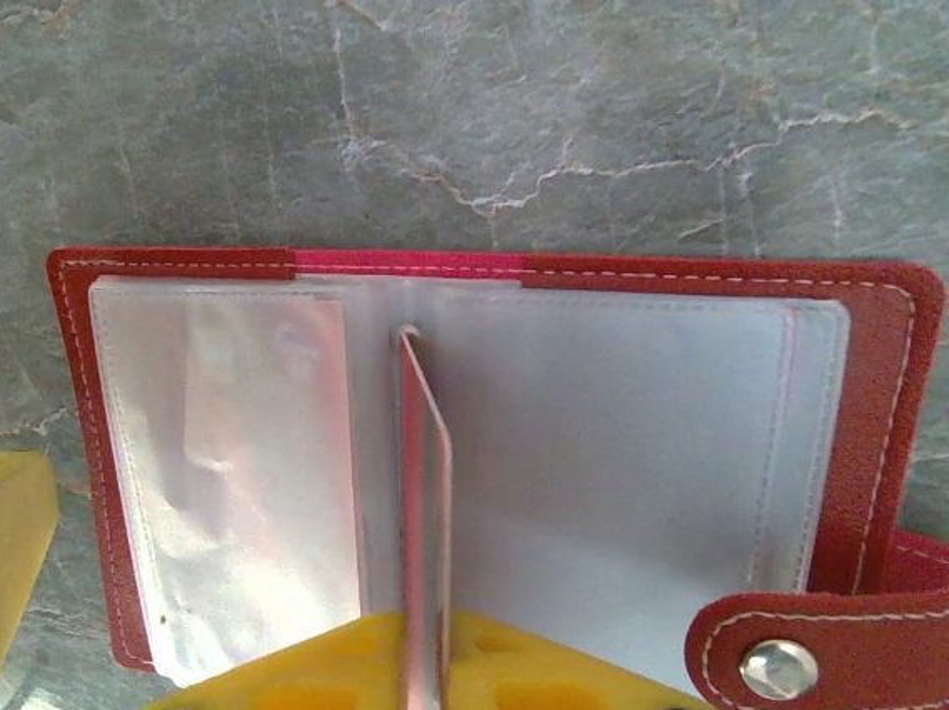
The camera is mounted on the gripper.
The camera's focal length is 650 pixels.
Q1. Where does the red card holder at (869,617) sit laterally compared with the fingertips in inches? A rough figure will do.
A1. right: 2 inches

